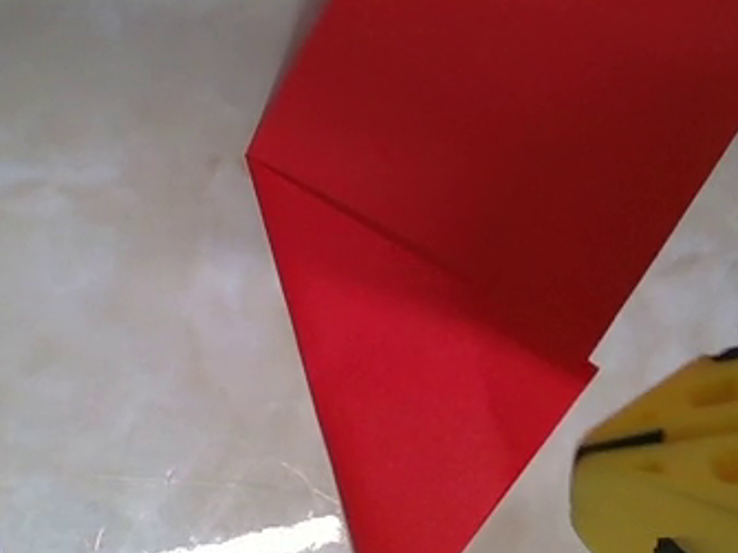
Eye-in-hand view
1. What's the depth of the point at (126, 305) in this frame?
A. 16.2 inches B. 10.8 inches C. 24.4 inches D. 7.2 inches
D.
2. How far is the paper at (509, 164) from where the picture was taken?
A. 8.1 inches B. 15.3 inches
A.
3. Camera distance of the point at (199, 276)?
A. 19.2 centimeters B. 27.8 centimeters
A.
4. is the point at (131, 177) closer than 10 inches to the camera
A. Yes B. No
A.
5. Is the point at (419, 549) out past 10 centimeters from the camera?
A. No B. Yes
B.
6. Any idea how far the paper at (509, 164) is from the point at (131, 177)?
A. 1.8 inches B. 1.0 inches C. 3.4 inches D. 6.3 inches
C.
